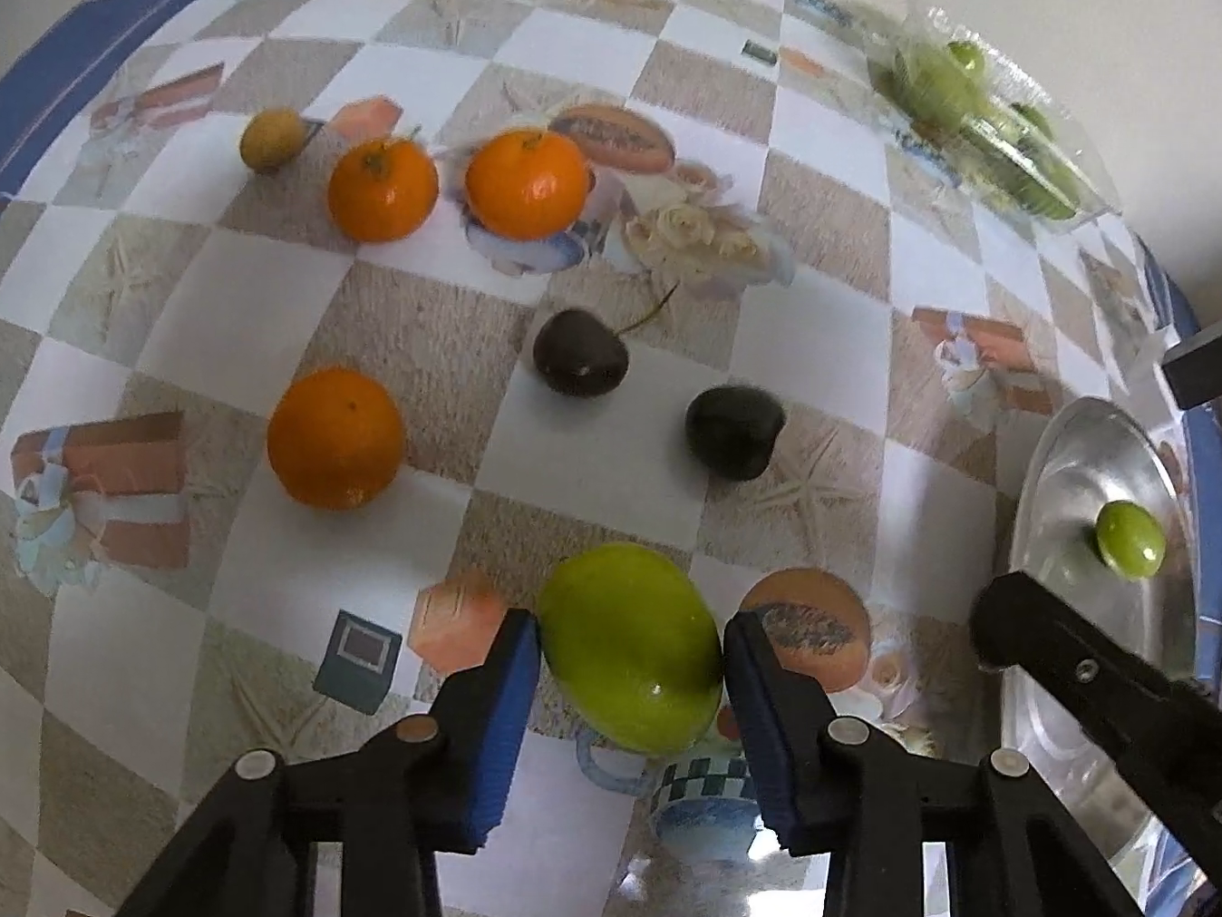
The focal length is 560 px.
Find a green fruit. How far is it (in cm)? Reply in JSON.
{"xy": [627, 630], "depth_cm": 10.8}
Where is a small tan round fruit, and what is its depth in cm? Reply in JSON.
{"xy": [276, 135], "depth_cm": 14.6}
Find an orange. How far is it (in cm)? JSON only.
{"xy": [335, 430], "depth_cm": 12.0}
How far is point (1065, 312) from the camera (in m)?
0.258
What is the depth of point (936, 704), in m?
0.171
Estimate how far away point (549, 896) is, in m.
0.127
